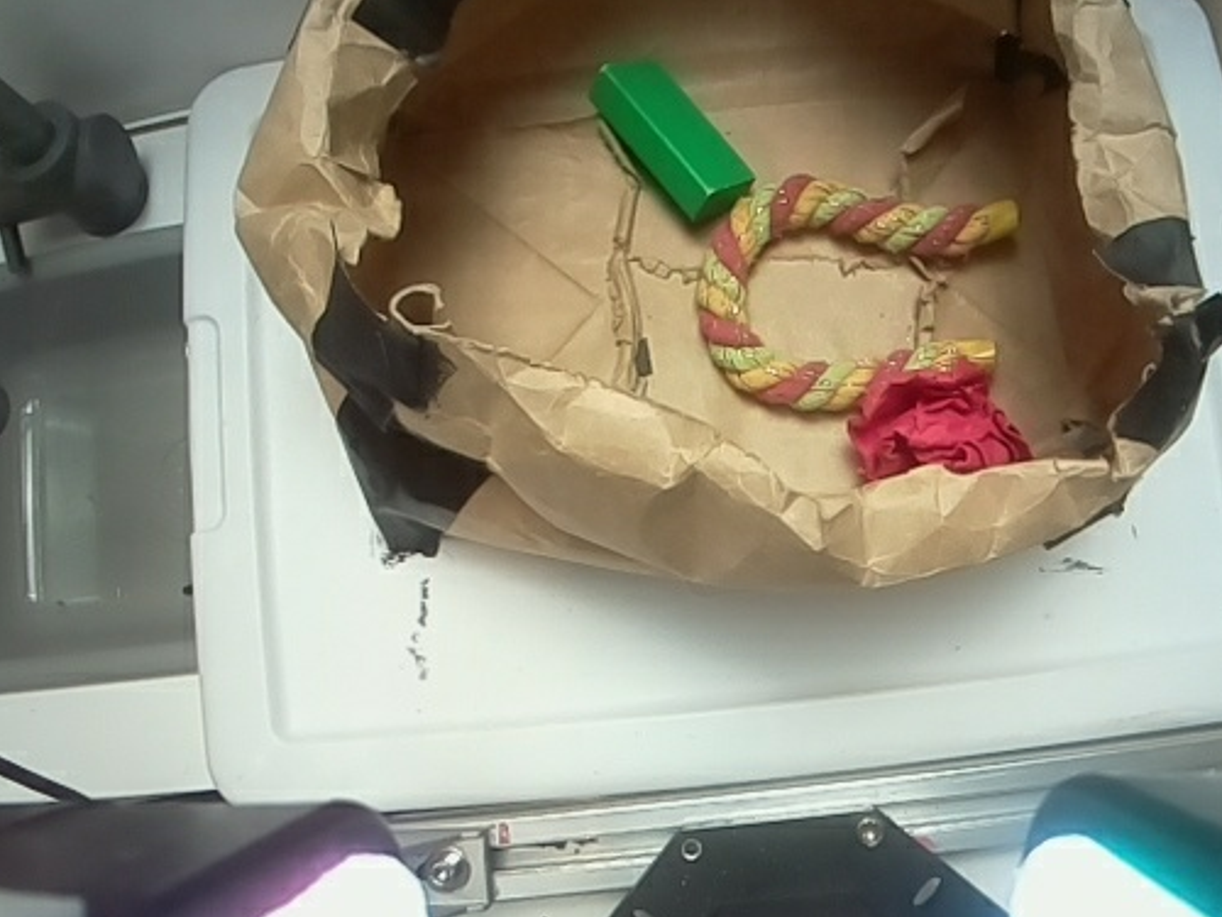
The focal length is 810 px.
How long would the green block be if I held it up to a ruler (cm)?

6.9 cm

Tell me if the green block would slide into a 7 cm opening without touching the sides.

yes

In this picture, how far from the camera is the green block (cm)?

27.6 cm

